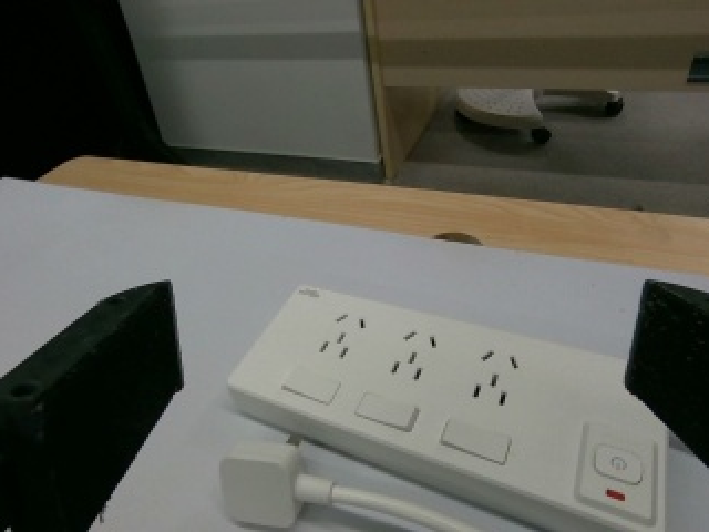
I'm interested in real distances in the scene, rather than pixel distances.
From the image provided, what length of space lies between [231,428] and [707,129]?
194.9 centimetres

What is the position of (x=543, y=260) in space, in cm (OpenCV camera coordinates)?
(13.4, -0.4, 33.9)

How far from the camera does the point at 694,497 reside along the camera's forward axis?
0.693 ft

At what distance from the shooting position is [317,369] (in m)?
0.265

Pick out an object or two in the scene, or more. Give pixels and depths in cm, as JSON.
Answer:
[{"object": "strip", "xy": [444, 400], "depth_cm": 23.9}]

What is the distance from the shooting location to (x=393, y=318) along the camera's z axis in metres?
0.285

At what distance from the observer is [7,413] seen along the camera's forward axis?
0.187 ft

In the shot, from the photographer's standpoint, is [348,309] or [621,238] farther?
[621,238]

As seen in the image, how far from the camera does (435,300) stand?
0.326 metres

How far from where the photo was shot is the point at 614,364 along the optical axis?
0.240 m

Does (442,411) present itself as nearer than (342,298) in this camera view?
Yes

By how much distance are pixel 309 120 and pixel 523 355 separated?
1439mm

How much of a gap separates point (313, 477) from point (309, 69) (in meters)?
1.426

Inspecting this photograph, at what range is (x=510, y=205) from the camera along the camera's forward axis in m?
0.432

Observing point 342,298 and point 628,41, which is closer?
point 342,298

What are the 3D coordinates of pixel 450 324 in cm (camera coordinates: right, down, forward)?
(5.5, 3.4, 27.5)

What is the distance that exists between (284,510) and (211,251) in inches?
9.60

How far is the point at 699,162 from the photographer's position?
1.487 meters
